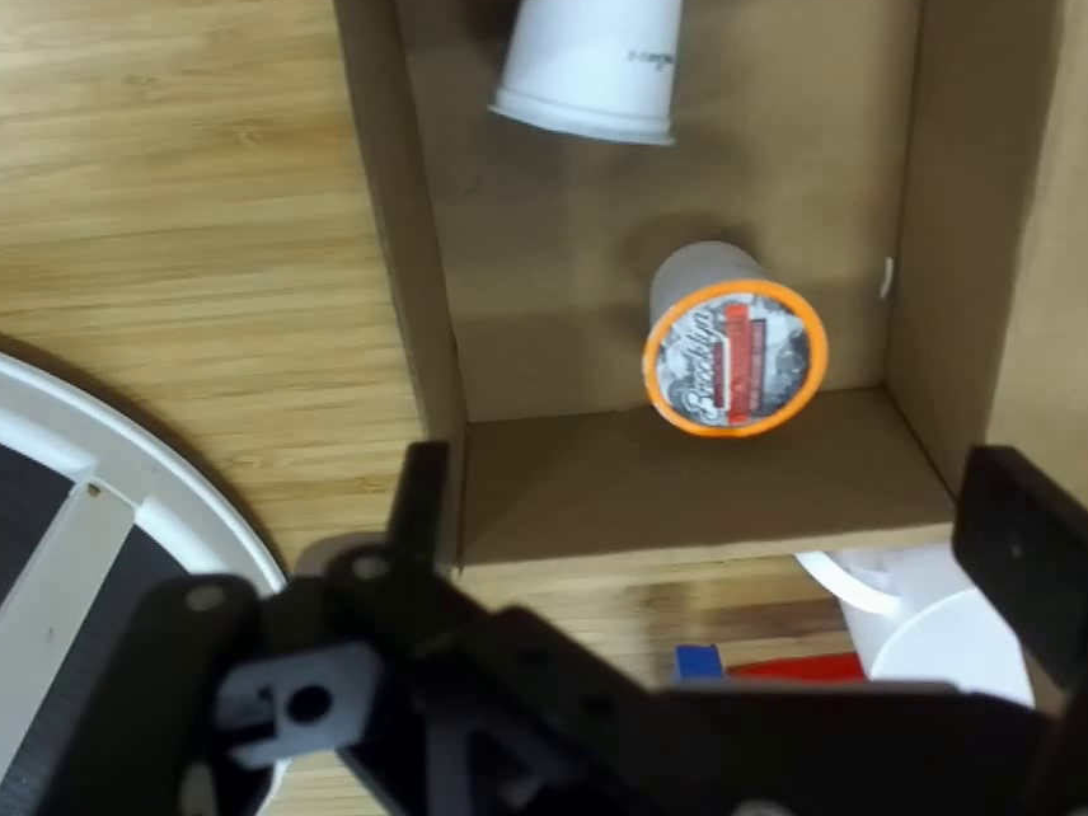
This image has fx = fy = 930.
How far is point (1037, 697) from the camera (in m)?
0.225
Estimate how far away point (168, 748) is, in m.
0.084
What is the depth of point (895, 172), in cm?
27.9
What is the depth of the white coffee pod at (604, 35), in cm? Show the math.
Actual span ≈ 3.9 cm
Edges: (514, 19), (677, 48)
Span in the image = √((677 − 514)² + (48 − 19)²) = 166 px
Distance = focal length × actual span / span in the image = 930 × 3.9 / 166 = 21.8 cm
